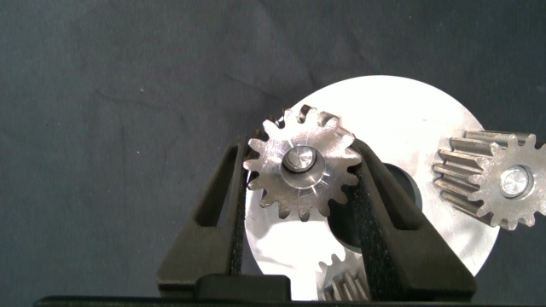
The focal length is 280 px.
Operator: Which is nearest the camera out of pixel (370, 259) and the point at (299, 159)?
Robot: Pixel (370, 259).
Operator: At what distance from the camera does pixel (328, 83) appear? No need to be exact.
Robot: Approx. 147 millimetres.
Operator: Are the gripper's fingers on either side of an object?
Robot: Yes, they are.
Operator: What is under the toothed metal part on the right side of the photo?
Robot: A round silver-white plate.
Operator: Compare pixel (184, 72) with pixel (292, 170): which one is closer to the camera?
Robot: Pixel (292, 170).
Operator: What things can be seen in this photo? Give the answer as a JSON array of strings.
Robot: ["black gripper fingers", "metal gears", "round silver-white plate", "dark surface"]
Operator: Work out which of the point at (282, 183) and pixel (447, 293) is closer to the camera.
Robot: Pixel (447, 293).
